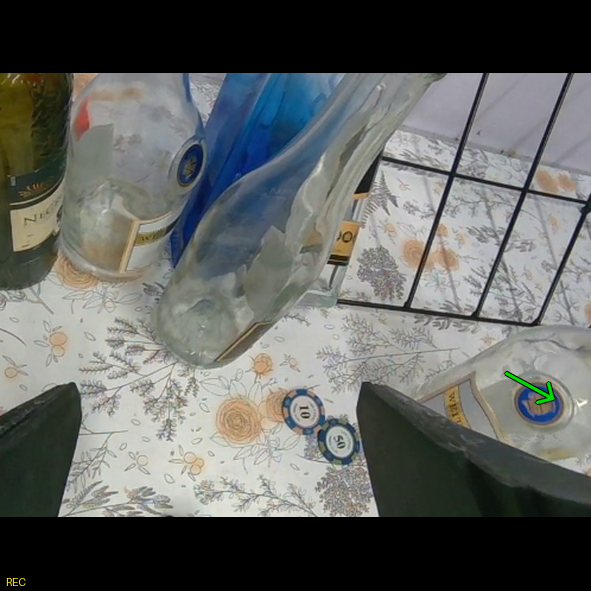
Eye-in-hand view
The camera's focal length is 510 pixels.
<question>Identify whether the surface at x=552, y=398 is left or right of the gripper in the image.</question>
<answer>right</answer>
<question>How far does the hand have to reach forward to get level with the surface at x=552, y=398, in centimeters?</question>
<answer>roughly 8.4 centimetres</answer>
